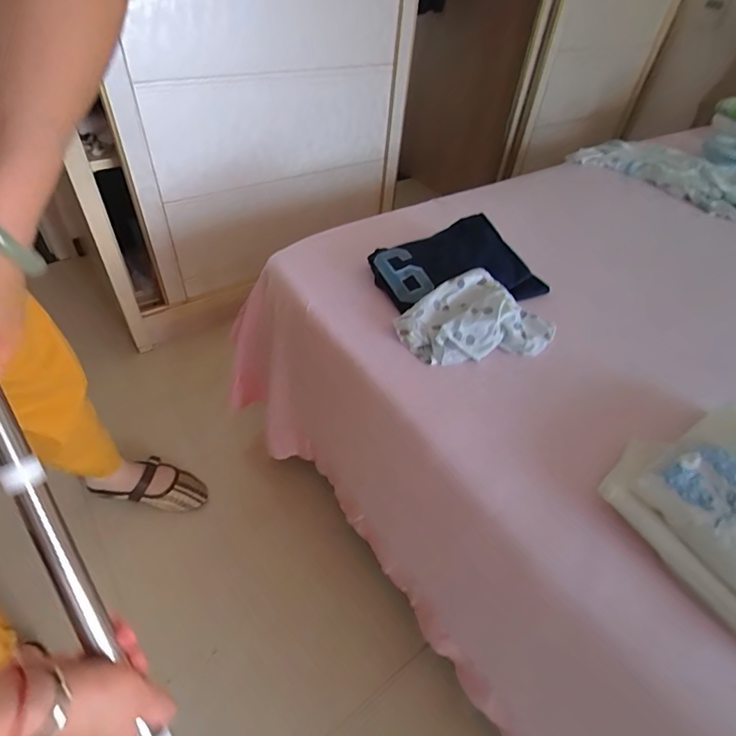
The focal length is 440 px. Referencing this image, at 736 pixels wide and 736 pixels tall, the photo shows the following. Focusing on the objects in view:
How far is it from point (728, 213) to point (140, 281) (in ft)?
5.006

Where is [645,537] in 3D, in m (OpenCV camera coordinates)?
(0.280, 0.171, 0.448)

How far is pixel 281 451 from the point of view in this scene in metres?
0.946

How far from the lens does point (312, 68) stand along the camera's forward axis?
3.484ft

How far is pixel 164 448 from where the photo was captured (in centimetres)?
122.4

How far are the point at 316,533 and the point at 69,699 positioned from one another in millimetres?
788

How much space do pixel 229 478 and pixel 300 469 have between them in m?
0.206

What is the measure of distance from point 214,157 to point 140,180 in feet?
0.649

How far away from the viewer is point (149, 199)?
1.011 metres

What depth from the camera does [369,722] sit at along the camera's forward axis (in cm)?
76.7

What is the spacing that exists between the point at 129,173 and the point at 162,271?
0.243 metres

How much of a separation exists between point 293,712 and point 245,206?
114.5 centimetres

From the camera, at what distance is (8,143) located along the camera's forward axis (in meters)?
0.266

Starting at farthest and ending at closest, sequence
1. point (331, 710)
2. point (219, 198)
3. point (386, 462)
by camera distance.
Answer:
1. point (219, 198)
2. point (331, 710)
3. point (386, 462)

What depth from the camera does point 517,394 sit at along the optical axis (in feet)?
2.080

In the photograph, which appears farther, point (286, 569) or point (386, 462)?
point (286, 569)

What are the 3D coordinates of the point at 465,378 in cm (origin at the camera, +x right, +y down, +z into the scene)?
(13.7, 1.4, 62.2)

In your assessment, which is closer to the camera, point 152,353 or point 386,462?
point 386,462

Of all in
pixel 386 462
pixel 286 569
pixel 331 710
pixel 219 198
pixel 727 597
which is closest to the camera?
pixel 727 597

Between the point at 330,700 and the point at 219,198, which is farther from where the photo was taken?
the point at 219,198

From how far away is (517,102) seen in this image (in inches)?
62.06

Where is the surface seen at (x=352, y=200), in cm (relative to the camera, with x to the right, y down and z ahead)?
(-4.7, -50.1, 132.6)

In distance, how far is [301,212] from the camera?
1270mm
